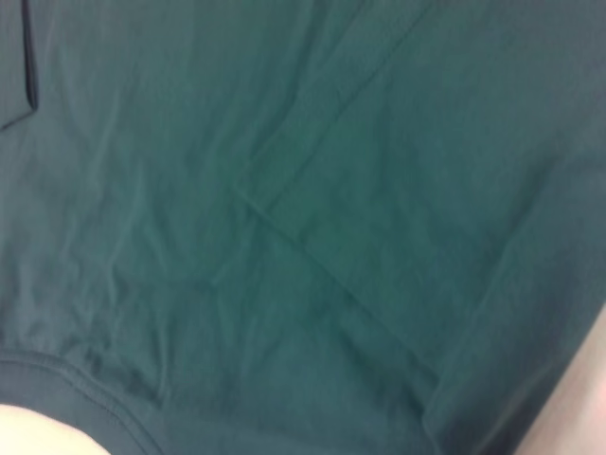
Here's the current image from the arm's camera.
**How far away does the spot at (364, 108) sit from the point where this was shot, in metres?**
Roughly 0.226 m.

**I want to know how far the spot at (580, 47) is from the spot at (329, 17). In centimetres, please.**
Straight line: 9.6 cm.

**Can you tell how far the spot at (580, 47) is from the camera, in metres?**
Close to 0.198 m.

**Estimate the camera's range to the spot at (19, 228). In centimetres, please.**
Approximately 31.5 cm.

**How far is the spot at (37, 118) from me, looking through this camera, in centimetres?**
About 31.2 cm from the camera.

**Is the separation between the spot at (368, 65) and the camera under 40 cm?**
Yes.

